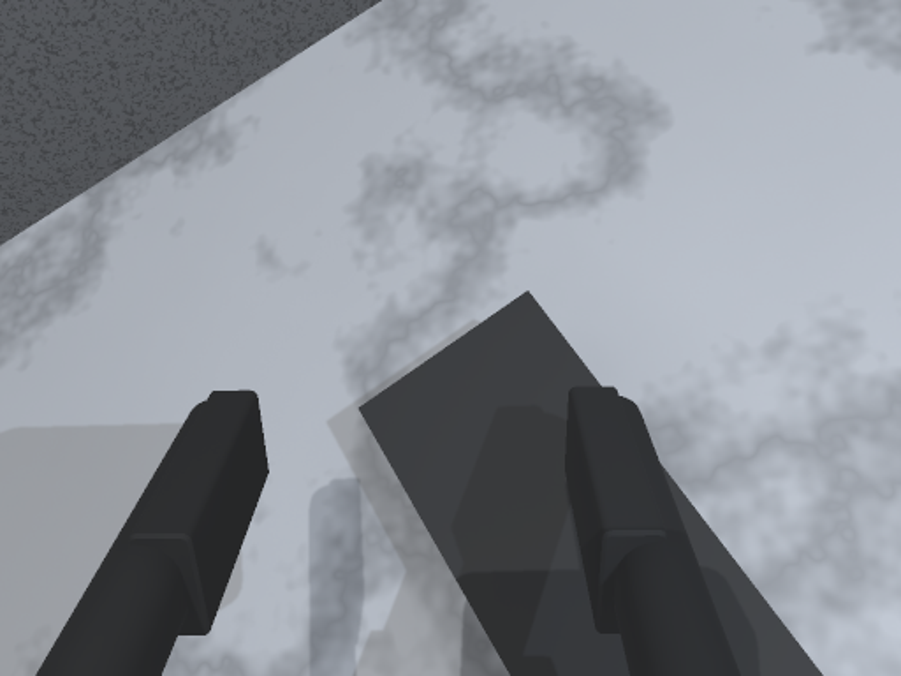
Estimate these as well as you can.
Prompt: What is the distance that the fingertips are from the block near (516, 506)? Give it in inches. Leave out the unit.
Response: 1.3

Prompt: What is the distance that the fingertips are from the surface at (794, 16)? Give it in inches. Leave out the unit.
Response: 6.9

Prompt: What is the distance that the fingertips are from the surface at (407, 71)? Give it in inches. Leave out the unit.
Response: 6.3

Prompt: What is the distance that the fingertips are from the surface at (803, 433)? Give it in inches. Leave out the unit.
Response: 3.9

